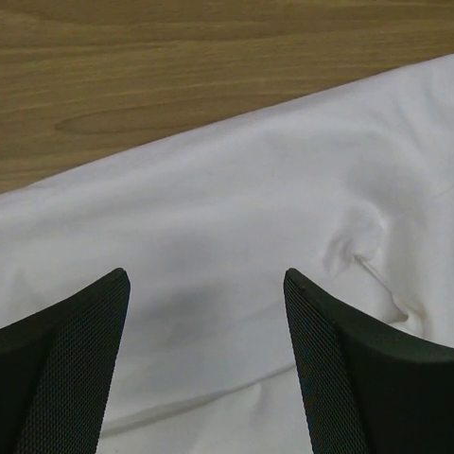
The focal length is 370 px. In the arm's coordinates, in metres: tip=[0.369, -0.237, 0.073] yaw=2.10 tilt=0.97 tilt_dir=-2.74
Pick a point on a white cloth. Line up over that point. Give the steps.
White cloth: pixel (375, 184)
Going straight down, the gripper lands at: (190, 273)
Error right in the picture ~ 0.113 m
Error up in the picture ~ 0.052 m
Picture right, in the arm's axes = (cos(yaw), sin(yaw)) = (cos(2.10), sin(2.10)) = (-0.505, 0.863)
Picture up, in the arm's axes = (-sin(yaw), cos(yaw)) = (-0.863, -0.505)
Move = error right * picture right + error up * picture up = 0.113 * (-0.505, 0.863) + 0.052 * (-0.863, -0.505) = (-0.102, 0.071) m
Goal = tip + move = (0.369, -0.237) + (-0.102, 0.071) = (0.267, -0.166) m
Length of the move = sqrt((-0.102)**2 + 0.071**2) = 0.124 m
Lined up before the move (within 0.02 m)? 0.124 >= 0.02, so no
